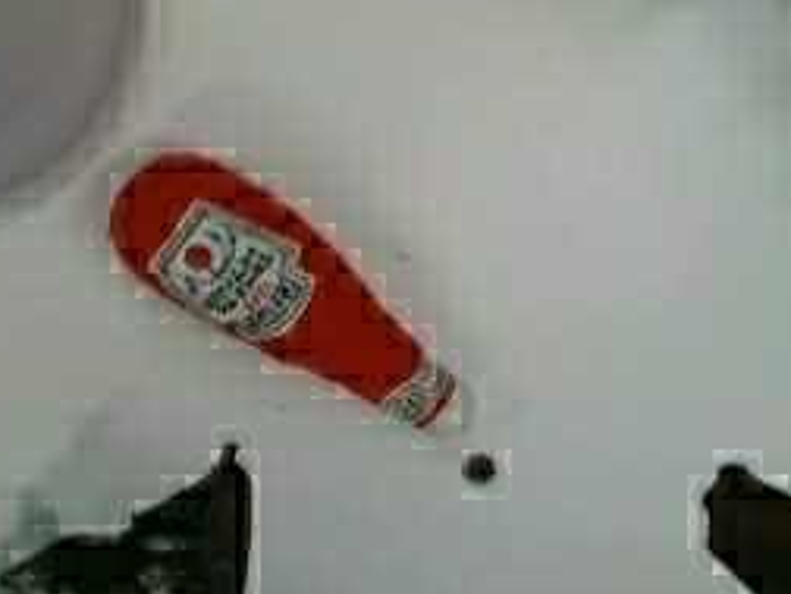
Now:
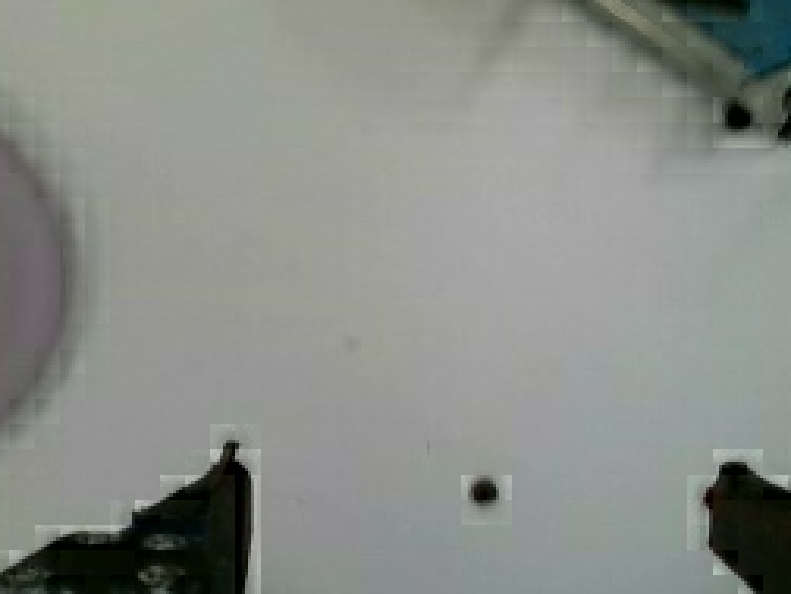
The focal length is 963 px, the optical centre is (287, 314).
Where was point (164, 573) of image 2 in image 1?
on the gripper
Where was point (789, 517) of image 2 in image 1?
on the gripper
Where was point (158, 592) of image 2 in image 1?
on the gripper
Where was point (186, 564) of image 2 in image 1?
on the gripper
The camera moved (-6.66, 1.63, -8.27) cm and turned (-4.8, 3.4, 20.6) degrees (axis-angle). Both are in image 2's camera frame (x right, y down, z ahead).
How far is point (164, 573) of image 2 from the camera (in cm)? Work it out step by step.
Match in image 1: it moves with the camera, so can't triangulate
Depth ≈ 11.4 cm
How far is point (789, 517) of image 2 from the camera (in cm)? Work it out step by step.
Match in image 1: it moves with the camera, so can't triangulate
Depth ≈ 14.7 cm
